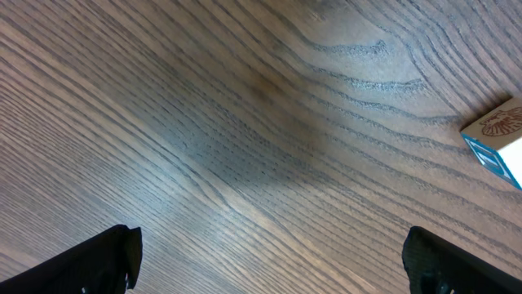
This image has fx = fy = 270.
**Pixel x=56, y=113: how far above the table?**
~0.000 meters

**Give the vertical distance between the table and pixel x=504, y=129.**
~0.020 meters

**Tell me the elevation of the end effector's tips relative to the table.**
~0.074 meters

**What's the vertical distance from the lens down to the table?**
~0.149 meters

